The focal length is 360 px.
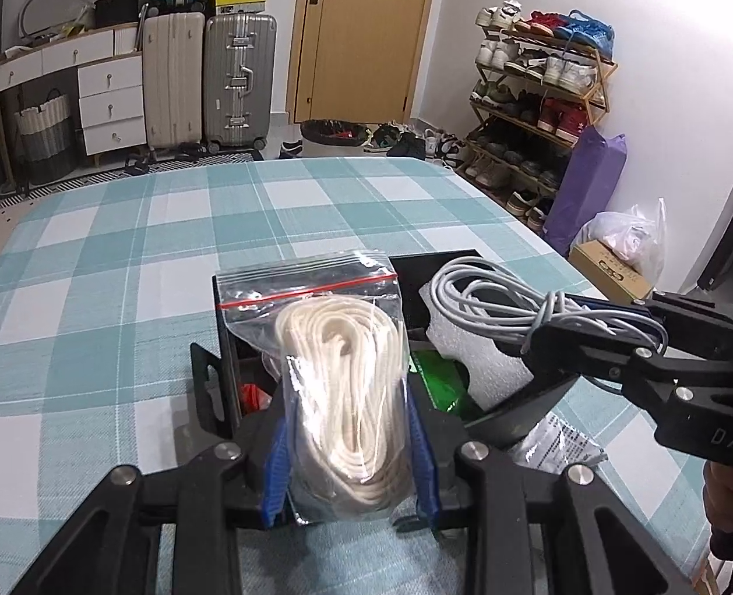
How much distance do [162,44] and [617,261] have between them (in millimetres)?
2123

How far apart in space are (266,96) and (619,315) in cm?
184.2

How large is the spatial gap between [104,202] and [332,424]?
44.5 centimetres

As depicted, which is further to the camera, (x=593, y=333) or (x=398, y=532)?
(x=398, y=532)

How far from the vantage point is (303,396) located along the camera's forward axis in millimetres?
105

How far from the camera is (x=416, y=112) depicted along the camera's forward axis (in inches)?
95.64

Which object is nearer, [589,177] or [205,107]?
[589,177]

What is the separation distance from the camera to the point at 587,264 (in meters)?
1.065

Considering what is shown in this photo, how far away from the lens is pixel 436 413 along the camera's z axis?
97mm

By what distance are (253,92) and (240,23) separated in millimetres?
374

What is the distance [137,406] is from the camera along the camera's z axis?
18.5 cm

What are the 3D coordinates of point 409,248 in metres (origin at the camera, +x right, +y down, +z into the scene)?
(0.046, -0.052, 0.375)

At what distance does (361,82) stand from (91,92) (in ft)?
5.629

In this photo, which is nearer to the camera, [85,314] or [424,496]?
[424,496]

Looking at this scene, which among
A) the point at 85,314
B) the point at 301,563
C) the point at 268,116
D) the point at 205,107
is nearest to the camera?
the point at 301,563

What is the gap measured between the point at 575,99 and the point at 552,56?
0.212m

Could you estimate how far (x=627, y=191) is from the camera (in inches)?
45.76

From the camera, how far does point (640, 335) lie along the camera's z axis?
0.115m

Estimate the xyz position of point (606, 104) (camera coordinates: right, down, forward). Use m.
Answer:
(1.021, -0.801, 1.091)

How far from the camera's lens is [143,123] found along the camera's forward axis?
1359mm

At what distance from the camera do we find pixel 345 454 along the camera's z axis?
0.097 metres

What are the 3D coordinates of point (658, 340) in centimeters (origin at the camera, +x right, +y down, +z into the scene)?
(14.0, 2.1, 12.7)

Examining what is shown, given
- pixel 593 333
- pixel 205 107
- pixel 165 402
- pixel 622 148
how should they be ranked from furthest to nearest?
pixel 205 107 → pixel 622 148 → pixel 165 402 → pixel 593 333
